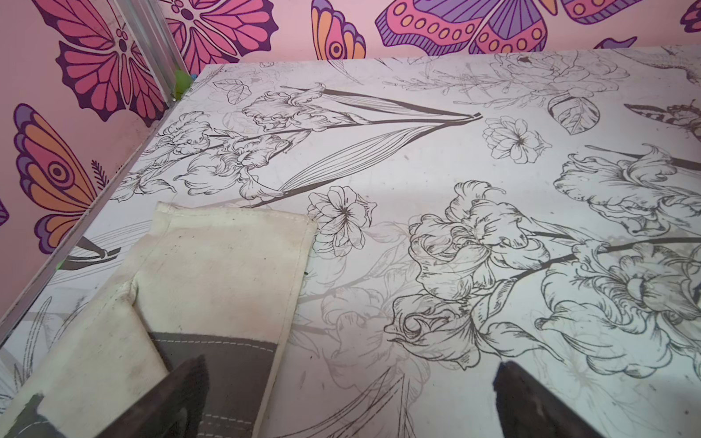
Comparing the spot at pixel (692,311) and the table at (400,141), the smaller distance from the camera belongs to the spot at pixel (692,311).
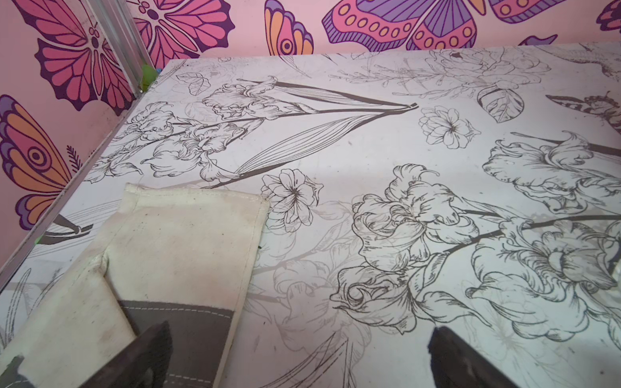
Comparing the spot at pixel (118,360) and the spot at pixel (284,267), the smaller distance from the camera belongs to the spot at pixel (118,360).
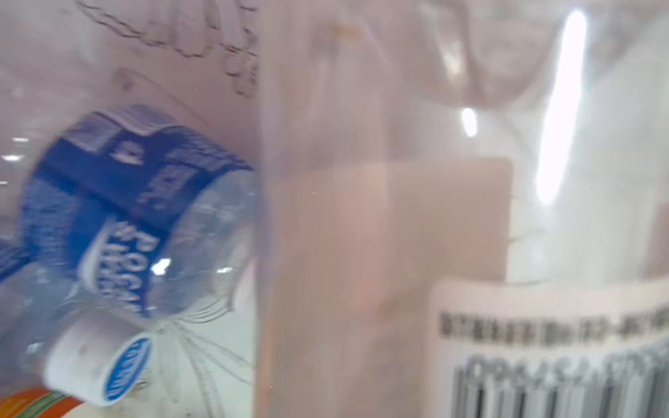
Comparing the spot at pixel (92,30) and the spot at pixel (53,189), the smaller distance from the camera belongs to the spot at pixel (53,189).
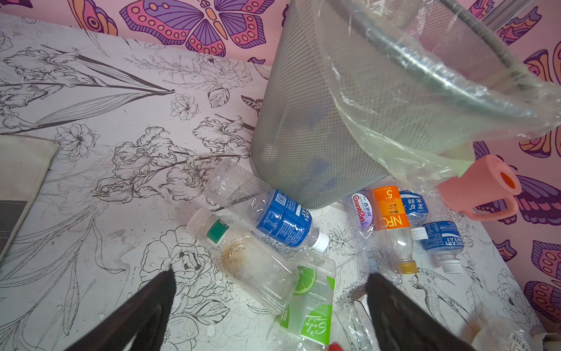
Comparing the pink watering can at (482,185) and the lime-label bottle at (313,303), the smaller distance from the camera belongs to the lime-label bottle.
